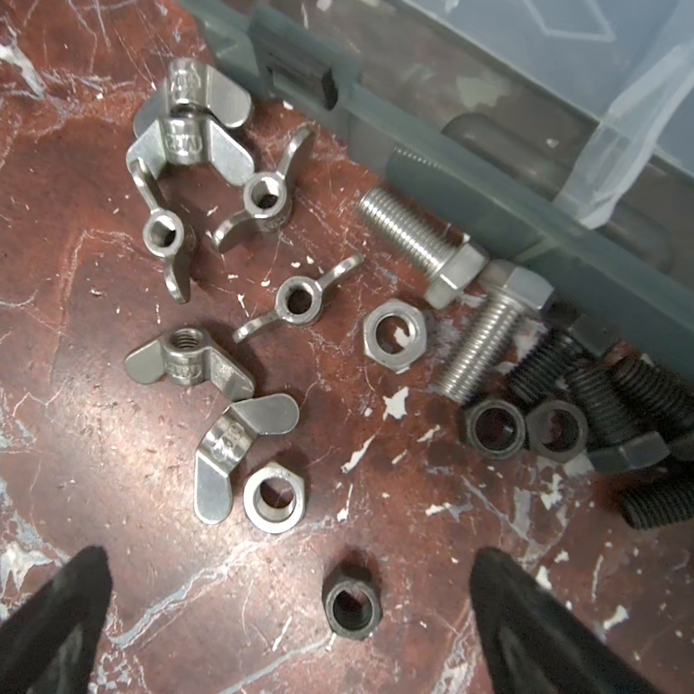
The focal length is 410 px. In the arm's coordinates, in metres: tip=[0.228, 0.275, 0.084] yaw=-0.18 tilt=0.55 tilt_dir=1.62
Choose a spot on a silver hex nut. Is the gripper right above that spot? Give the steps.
Silver hex nut: at (275, 498)
Spot straight below the gripper: (304, 485)
Error right in the image ≈ -0.014 m
Error up in the image ≈ -0.009 m
Image right, in the arm's axes = (cos(yaw), sin(yaw)) = (cos(-0.18), sin(-0.18)) = (0.984, -0.179)
Image up, in the arm's axes = (-sin(yaw), cos(yaw)) = (0.179, 0.984)
Move = error right · image right + error up · image up = -0.014 · (0.984, -0.179) + (-0.009) · (0.179, 0.984) = (-0.015, -0.006) m
New position = tip + move = (0.228, 0.275) + (-0.015, -0.006) = (0.213, 0.269) m
Distance to move = √((-0.015)² + (-0.006)²) = 0.016 m
Lined up (within 0.02 m)? 0.016 < 0.02, so yes
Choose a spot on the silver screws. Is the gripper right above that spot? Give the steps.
Silver screws: at (417, 242)
Spot straight below the gripper: (304, 485)
Error right in the image ≈ 0.043 m
Error up in the image ≈ 0.086 m
Image right, in the arm's axes = (cos(yaw), sin(yaw)) = (cos(-0.18), sin(-0.18)) = (0.984, -0.179)
Image up, in the arm's axes = (-sin(yaw), cos(yaw)) = (0.179, 0.984)
Move = error right · image right + error up · image up = 0.043 · (0.984, -0.179) + 0.086 · (0.179, 0.984) = (0.058, 0.077) m
New position = tip + move = (0.228, 0.275) + (0.058, 0.077) = (0.286, 0.352) m
Distance to move = √(0.058² + 0.077²) = 0.096 m
Lined up (within 0.02 m)? 0.096 ≥ 0.02, so no
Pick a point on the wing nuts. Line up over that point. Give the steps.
Wing nuts: at (191, 362)
Spot straight below the gripper: (304, 485)
Error right in the image ≈ -0.043 m
Error up in the image ≈ 0.044 m
Image right, in the arm's axes = (cos(yaw), sin(yaw)) = (cos(-0.18), sin(-0.18)) = (0.984, -0.179)
Image up, in the arm's axes = (-sin(yaw), cos(yaw)) = (0.179, 0.984)
Move = error right · image right + error up · image up = -0.043 · (0.984, -0.179) + 0.044 · (0.179, 0.984) = (-0.034, 0.051) m
New position = tip + move = (0.228, 0.275) + (-0.034, 0.051) = (0.194, 0.326) m
Distance to move = √((-0.034)² + 0.051²) = 0.061 m
Already lined up (within 0.02 m)? 0.061 ≥ 0.02, so no
